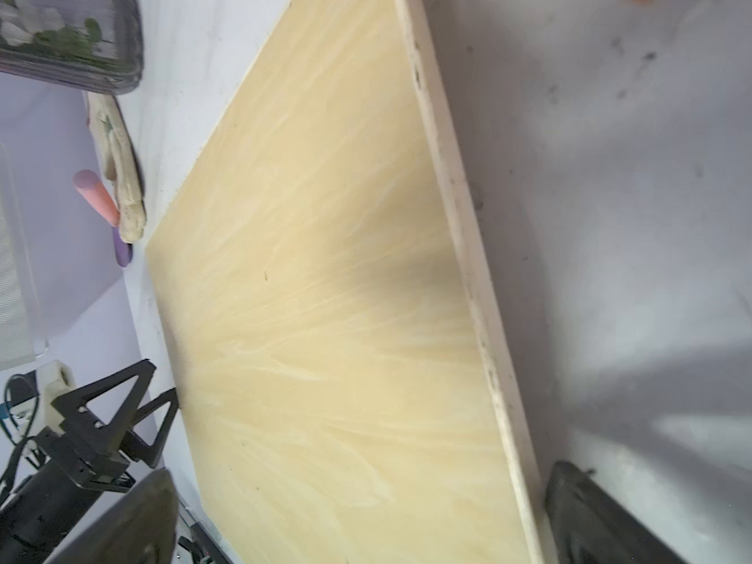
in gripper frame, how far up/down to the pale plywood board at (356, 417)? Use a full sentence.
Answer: The TCP, moving up or down in the gripper's frame to center on the pale plywood board at (356, 417), needs to go 3.4 centimetres down.
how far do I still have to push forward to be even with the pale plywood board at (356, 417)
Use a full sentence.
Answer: The gripper's remaining advance to be level with the pale plywood board at (356, 417) is 5.4 centimetres.
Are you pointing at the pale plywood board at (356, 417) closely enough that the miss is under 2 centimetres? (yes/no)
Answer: No
